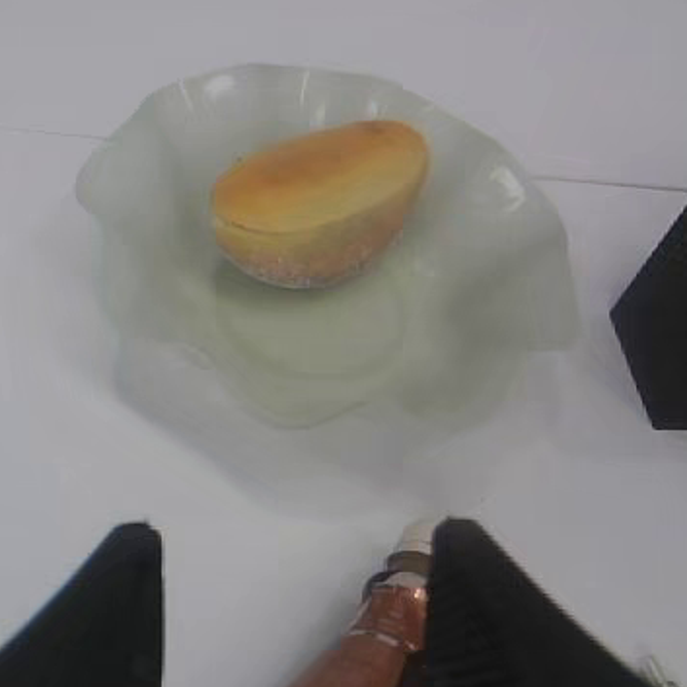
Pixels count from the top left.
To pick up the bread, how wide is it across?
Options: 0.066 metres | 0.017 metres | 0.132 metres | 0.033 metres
0.066 metres
